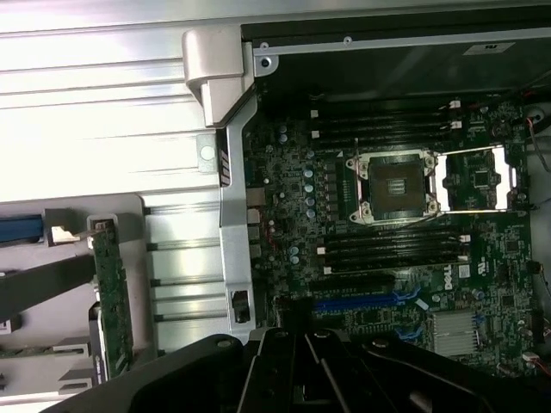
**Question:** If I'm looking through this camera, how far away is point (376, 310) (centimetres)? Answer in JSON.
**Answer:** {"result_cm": 35.7}

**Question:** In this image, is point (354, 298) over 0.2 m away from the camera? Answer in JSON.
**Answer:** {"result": true}

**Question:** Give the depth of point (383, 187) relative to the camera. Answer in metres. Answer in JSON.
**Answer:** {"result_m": 0.351}

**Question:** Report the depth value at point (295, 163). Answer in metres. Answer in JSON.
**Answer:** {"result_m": 0.351}

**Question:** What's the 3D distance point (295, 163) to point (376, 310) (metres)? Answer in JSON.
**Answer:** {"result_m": 0.177}

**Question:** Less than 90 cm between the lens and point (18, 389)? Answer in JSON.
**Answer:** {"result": true}

